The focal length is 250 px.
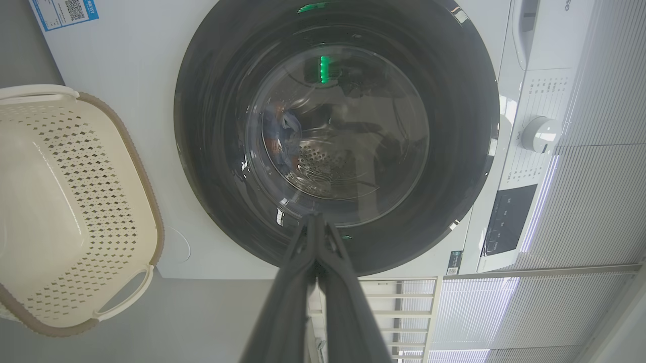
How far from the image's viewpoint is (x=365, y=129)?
398mm

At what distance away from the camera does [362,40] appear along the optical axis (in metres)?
0.331

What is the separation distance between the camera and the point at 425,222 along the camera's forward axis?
39.6 centimetres

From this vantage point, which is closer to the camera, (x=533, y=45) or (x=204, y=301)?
(x=533, y=45)

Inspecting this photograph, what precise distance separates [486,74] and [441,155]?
0.392 feet

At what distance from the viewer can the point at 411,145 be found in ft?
1.254

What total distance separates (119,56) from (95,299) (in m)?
0.362

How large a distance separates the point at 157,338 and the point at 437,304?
1339 millimetres

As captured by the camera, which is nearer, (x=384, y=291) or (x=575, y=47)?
(x=575, y=47)

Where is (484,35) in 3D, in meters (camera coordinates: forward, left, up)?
(0.313, -0.214, 0.187)

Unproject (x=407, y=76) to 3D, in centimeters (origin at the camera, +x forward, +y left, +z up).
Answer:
(35.0, -12.2, 14.3)

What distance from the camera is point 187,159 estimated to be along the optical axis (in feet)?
1.232

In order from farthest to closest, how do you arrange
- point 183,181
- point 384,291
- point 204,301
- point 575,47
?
1. point 384,291
2. point 204,301
3. point 183,181
4. point 575,47

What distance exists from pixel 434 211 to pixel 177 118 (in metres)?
0.418

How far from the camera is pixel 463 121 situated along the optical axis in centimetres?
33.3

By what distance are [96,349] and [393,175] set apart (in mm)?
620

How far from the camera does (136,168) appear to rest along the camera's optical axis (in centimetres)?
39.8

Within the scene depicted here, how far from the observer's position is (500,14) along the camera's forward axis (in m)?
0.305

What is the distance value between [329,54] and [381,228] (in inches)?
11.48

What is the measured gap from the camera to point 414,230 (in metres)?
0.405

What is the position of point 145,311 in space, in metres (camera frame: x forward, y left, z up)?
(0.535, 0.400, -0.308)

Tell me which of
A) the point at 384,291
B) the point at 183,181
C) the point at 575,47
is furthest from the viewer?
the point at 384,291

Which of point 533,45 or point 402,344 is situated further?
point 402,344
